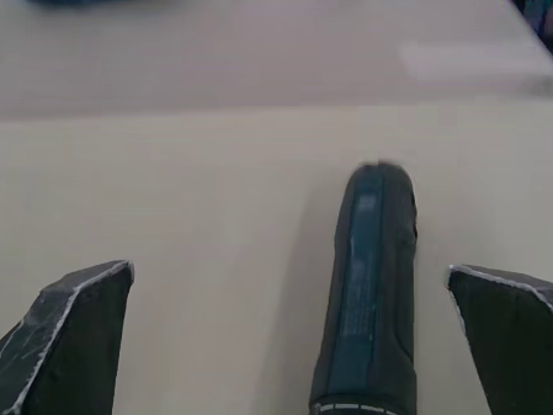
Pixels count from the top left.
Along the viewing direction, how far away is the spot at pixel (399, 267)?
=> 20.9 centimeters.
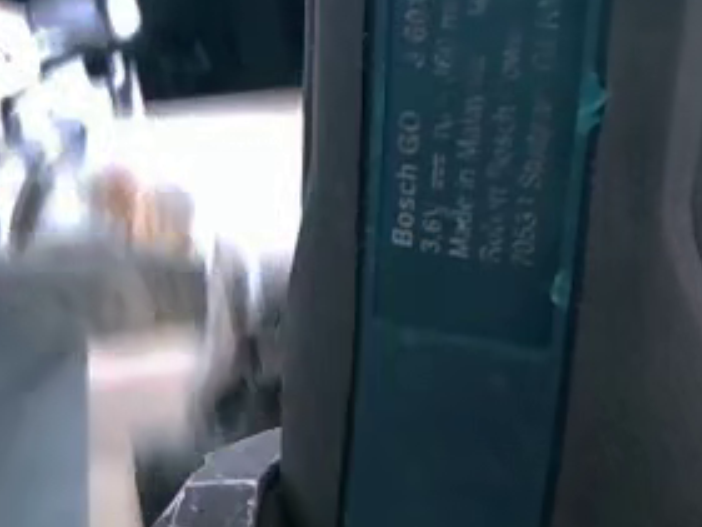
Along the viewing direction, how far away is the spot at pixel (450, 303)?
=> 6.2 centimeters.
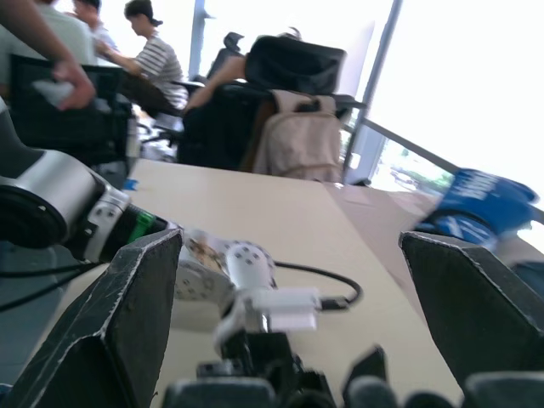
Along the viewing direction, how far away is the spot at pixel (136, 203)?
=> 52.1 centimeters.
